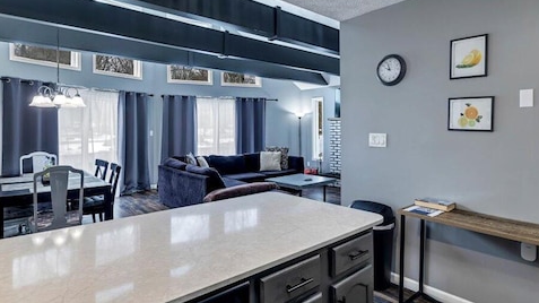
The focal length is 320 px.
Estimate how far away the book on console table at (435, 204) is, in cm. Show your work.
Edges: (414, 201), (455, 207)
Actual size: about 32.3 cm
Size in pixels = sqrt((455 - 414)^2 + (207 - 201)^2) = 41 px
Depth = focal length * actual size / size in pixels = 320 * 32.3 / 41 = 252.1 cm
